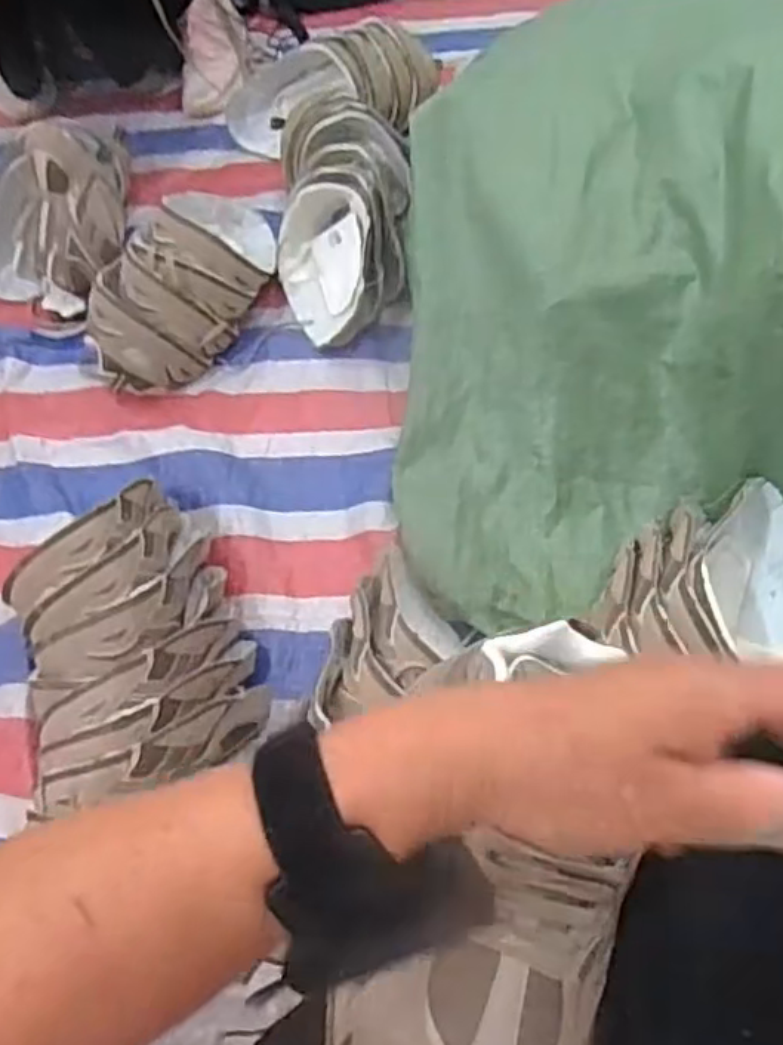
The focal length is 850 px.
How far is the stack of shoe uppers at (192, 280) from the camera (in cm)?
111.7
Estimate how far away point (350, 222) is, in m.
1.089
